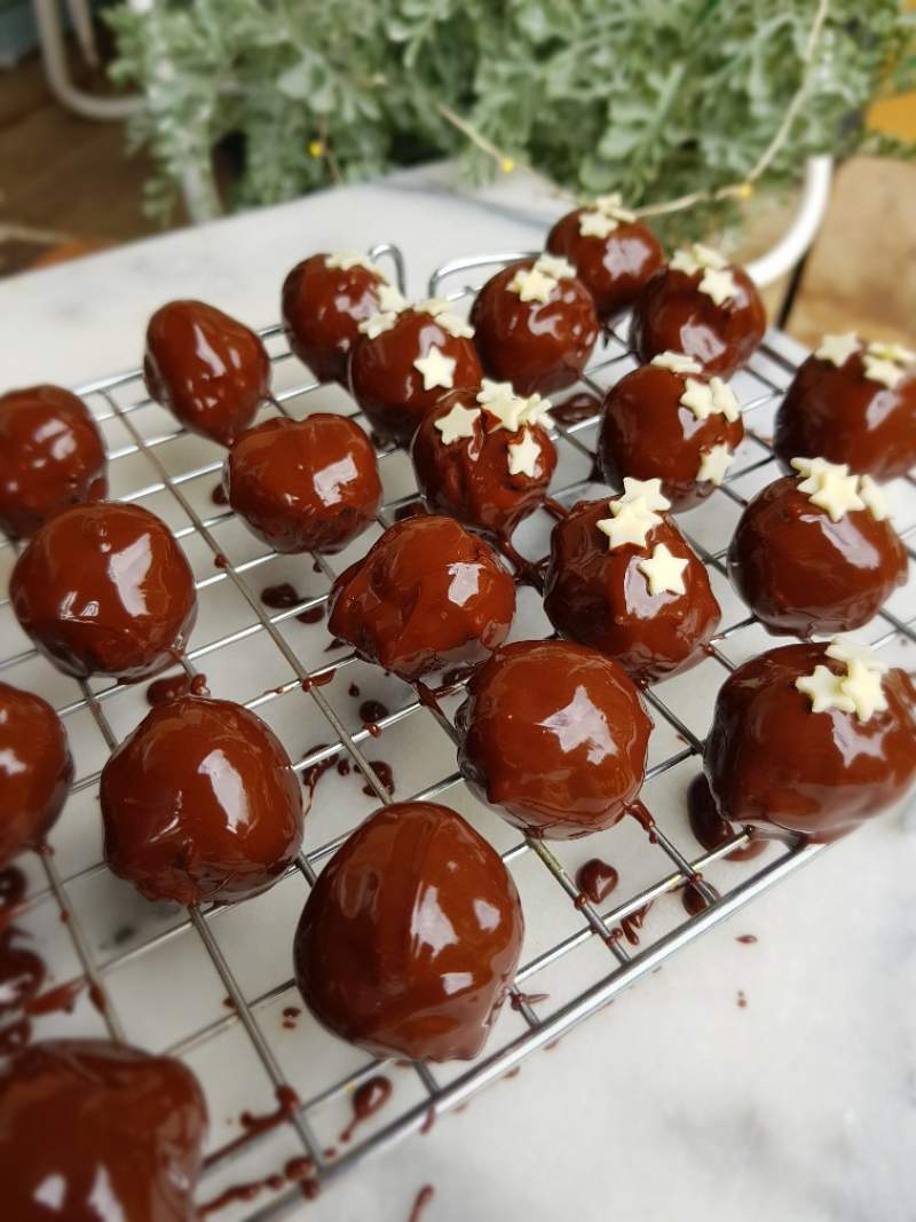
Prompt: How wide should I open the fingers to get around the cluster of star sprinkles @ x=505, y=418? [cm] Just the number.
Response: 1.8

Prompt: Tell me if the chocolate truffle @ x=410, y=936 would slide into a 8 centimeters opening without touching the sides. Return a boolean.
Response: True

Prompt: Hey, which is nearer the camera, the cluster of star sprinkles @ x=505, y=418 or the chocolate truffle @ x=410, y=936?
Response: chocolate truffle

